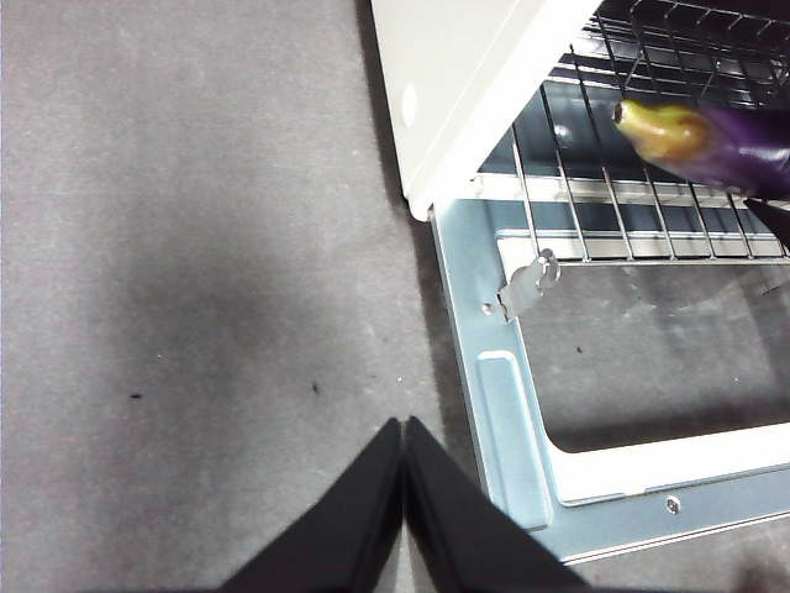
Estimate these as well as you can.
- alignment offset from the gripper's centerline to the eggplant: Right 16 cm and up 4 cm.
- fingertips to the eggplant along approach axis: 17 cm.
